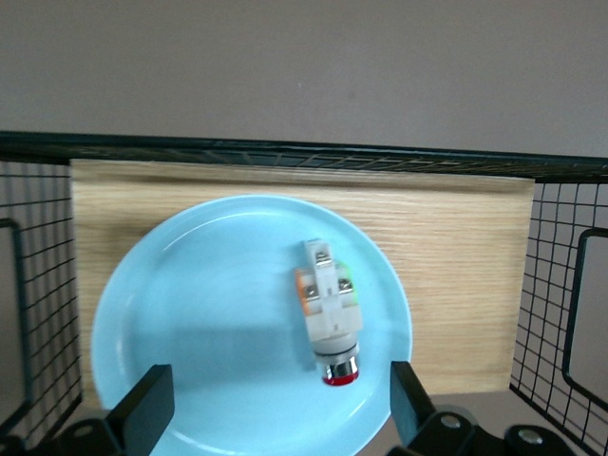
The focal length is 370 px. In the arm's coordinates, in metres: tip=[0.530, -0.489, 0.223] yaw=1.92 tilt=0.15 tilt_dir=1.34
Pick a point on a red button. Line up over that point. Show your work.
Red button: at (328, 309)
Going straight down, the gripper lands at: (276, 311)
Error right in the image: about 0.026 m
Error up in the image: about 0.014 m
Image right, in the arm's axes = (cos(yaw), sin(yaw)) = (cos(1.92), sin(1.92)) = (-0.342, 0.940)
Image up, in the arm's axes = (-sin(yaw), cos(yaw)) = (-0.940, -0.342)
Move = error right * image right + error up * image up = 0.026 * (-0.342, 0.940) + 0.014 * (-0.940, -0.342) = (-0.022, 0.020) m
Goal = tip + move = (0.530, -0.489) + (-0.022, 0.020) = (0.508, -0.469) m
Length of the move = sqrt((-0.022)^2 + 0.020^2) = 0.030 m
Lined up before the move (within 0.02 m)? 0.030 >= 0.02, so no
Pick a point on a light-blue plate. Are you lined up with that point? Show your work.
Light-blue plate: at (209, 304)
Going straight down, the gripper lands at: (276, 311)
Error right in the image: about -0.042 m
Error up in the image: about 0.008 m
Image right, in the arm's axes = (cos(yaw), sin(yaw)) = (cos(1.92), sin(1.92)) = (-0.342, 0.940)
Image up, in the arm's axes = (-sin(yaw), cos(yaw)) = (-0.940, -0.342)
Move = error right * image right + error up * image up = -0.042 * (-0.342, 0.940) + 0.008 * (-0.940, -0.342) = (0.007, -0.042) m
Goal = tip + move = (0.530, -0.489) + (0.007, -0.042) = (0.537, -0.531) m
Length of the move = sqrt(0.007^2 + (-0.042)^2) = 0.043 m
Lined up (within 0.02 m)? 0.043 >= 0.02, so no
